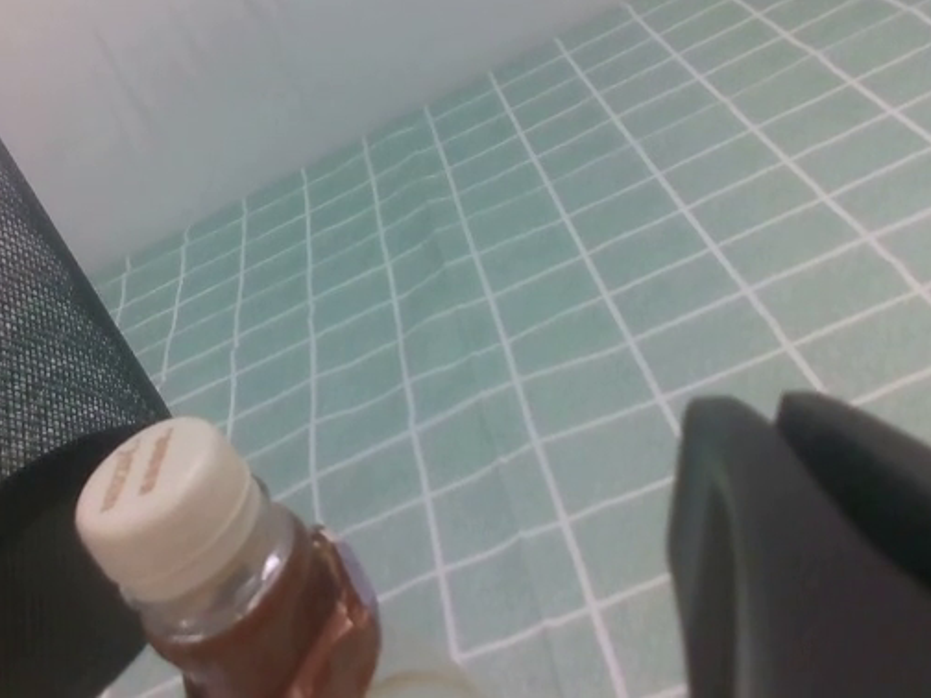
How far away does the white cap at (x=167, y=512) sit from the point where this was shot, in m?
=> About 0.202 m.
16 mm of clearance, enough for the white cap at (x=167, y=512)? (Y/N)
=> N
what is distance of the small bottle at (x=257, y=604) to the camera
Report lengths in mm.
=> 211 mm, roughly.
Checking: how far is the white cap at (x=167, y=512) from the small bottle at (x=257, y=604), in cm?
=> Roughly 2.6 cm.
